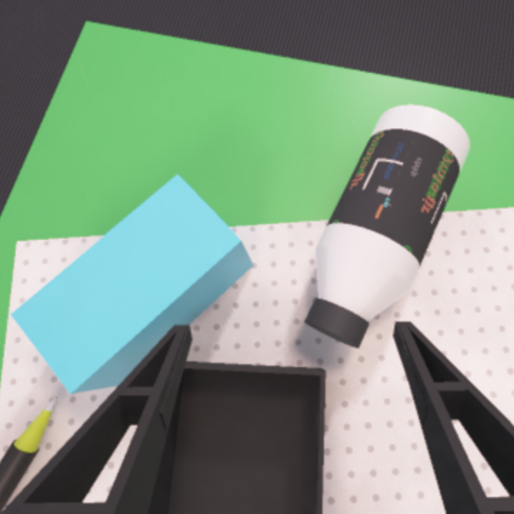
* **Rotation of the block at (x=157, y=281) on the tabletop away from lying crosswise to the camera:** 42 degrees
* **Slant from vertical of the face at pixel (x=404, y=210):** 78 degrees
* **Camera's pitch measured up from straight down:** 15 degrees
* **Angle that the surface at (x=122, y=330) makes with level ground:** 0 degrees
